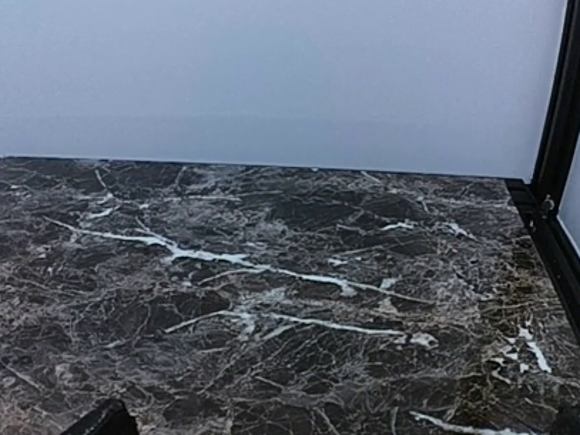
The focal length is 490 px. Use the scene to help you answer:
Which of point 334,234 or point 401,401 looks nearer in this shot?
point 401,401

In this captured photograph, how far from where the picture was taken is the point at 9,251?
362mm

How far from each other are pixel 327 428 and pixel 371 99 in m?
0.33

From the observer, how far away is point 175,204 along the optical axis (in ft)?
1.38

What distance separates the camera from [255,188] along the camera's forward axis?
0.44 metres

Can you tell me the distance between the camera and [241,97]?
0.48 meters

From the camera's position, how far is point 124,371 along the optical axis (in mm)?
268

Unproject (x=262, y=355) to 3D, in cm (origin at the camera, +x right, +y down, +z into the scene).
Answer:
(-1.7, 8.1, 28.0)

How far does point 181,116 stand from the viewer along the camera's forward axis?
1.635 feet

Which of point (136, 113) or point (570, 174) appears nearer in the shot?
point (570, 174)

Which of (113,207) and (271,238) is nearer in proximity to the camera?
(271,238)

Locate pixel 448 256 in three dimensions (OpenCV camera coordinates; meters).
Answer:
(0.118, 0.030, 0.353)

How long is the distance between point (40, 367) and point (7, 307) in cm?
7.0

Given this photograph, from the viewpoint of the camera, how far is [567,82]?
0.41 meters

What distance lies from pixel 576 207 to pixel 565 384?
0.828 ft

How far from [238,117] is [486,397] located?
358 mm

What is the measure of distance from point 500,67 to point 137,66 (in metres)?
0.37

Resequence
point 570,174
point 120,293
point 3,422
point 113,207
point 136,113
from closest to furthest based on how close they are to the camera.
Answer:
point 3,422, point 120,293, point 113,207, point 570,174, point 136,113

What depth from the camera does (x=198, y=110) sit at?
1.619ft

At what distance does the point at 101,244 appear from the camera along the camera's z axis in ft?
1.22

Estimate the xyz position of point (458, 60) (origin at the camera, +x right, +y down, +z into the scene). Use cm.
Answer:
(16.0, -15.1, 43.4)

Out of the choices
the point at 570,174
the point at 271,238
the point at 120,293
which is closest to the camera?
the point at 120,293
